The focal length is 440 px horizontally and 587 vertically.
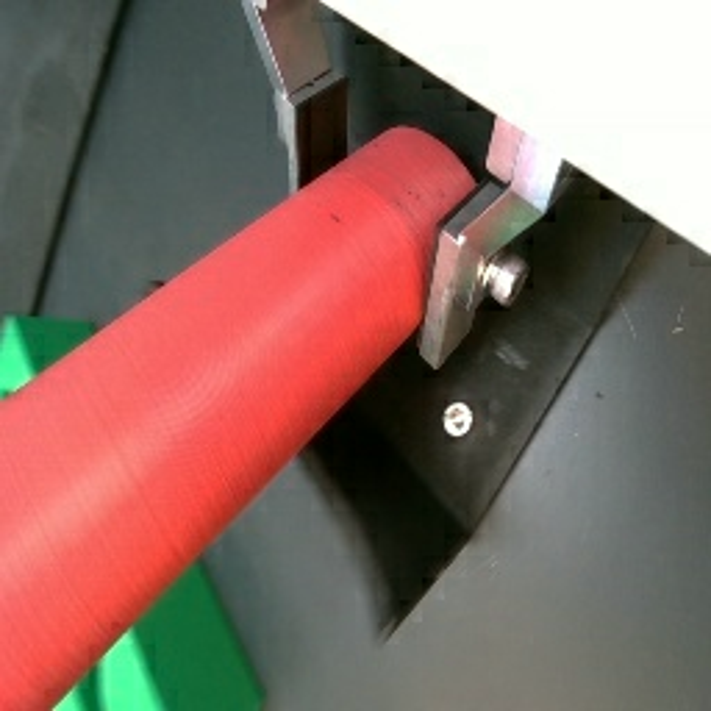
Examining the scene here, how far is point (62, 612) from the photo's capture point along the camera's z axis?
0.086 metres

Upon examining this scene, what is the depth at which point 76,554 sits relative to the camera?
8.7 cm

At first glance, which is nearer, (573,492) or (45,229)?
(573,492)

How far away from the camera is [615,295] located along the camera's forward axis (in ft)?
0.481

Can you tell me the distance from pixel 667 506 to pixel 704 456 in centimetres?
1.6

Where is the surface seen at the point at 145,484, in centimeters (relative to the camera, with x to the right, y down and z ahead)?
(-4.3, 2.0, 9.3)

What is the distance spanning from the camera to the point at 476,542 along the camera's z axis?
16.9cm

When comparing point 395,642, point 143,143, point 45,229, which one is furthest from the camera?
point 45,229

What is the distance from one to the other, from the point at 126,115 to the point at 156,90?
3.3cm

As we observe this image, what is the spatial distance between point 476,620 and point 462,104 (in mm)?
150

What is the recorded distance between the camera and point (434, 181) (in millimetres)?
140

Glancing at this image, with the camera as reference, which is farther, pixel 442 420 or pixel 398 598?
pixel 442 420

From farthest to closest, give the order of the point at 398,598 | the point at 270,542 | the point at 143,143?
1. the point at 143,143
2. the point at 270,542
3. the point at 398,598

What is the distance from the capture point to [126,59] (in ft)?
0.969

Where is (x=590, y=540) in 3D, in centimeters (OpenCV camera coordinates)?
(8.4, 4.7, 14.9)

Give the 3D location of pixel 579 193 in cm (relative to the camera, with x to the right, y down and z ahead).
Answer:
(7.7, -4.2, 14.4)

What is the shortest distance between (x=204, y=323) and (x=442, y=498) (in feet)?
0.350

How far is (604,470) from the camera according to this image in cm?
14.7

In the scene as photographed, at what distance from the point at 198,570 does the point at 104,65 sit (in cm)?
26.6

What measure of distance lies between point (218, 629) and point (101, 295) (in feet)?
0.629

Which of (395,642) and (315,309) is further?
(395,642)

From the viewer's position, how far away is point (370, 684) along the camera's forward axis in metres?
0.191

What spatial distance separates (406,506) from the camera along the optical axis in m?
0.150
